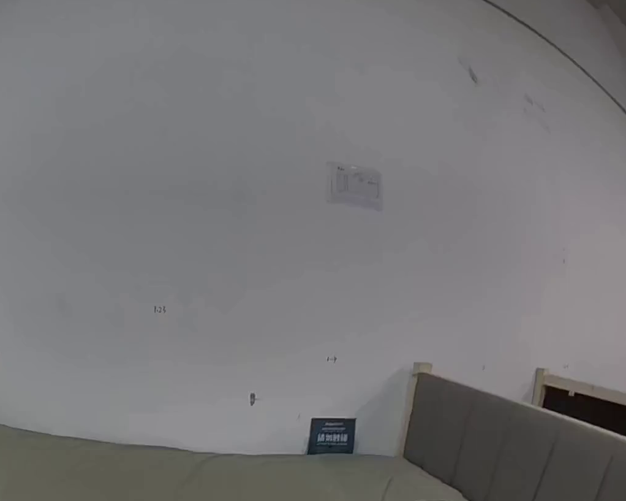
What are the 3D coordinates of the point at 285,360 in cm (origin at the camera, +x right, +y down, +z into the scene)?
(-8.8, 37.1, 115.1)

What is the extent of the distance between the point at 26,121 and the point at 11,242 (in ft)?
1.669

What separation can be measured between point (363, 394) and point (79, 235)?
3.832 ft

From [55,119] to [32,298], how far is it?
2.311 ft

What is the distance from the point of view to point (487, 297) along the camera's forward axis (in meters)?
1.467

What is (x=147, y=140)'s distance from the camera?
44.72 inches

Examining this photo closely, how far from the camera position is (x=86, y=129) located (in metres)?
1.073

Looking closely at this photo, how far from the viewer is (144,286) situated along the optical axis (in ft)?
3.441

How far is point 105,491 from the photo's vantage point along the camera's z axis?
562 millimetres

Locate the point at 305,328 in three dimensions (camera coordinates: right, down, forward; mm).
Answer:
(-21, 268, 1193)

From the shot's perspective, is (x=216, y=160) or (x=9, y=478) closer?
(x=9, y=478)

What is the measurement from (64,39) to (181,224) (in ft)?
3.416

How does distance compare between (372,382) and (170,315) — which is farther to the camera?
(372,382)

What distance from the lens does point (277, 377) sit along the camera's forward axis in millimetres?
1132

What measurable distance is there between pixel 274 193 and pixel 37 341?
3.267ft

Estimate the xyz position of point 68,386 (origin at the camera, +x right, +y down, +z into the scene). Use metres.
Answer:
(-0.813, 0.436, 0.899)

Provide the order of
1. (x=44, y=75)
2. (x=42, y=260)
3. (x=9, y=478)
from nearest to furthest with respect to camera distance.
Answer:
(x=9, y=478)
(x=42, y=260)
(x=44, y=75)

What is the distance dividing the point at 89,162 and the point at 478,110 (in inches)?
69.90

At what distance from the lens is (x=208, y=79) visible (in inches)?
49.00

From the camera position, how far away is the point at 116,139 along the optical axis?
1.102 m

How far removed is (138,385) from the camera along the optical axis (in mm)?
980

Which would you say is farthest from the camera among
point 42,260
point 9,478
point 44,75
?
point 44,75

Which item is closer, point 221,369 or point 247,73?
point 221,369
